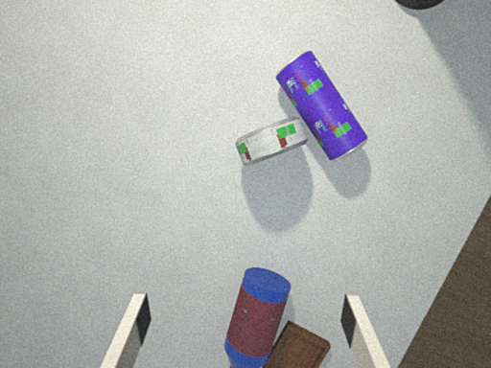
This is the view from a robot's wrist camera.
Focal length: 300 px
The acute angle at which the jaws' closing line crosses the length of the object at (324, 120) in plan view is 55°.
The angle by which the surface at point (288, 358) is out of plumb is 90°.
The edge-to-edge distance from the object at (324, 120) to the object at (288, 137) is 0.6 centimetres.
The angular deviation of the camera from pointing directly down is 9°.
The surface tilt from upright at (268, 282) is 0°.
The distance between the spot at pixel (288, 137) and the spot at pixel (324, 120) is 5.6 centimetres.
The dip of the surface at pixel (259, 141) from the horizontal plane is 16°.
